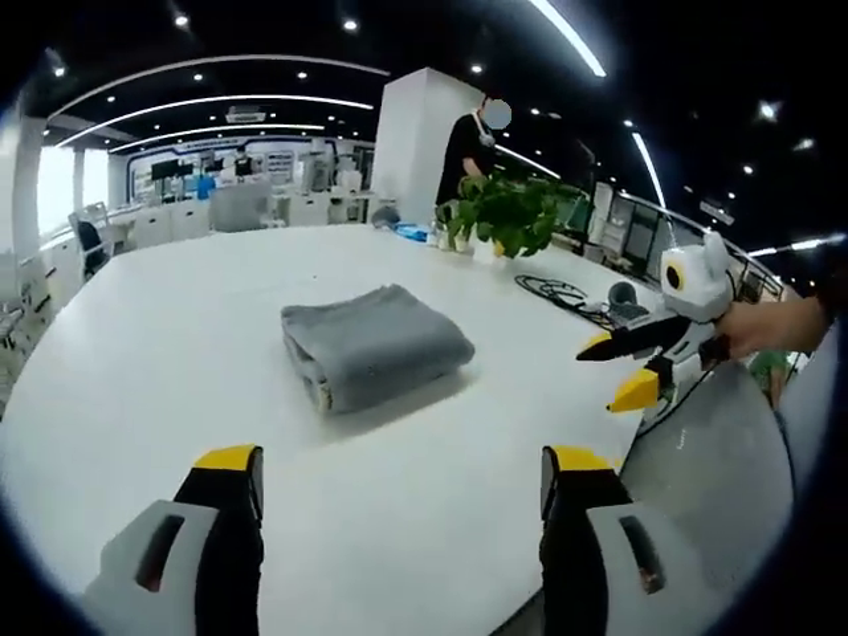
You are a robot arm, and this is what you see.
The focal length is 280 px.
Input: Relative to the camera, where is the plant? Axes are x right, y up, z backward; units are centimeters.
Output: 26.8, 29.7, -69.6
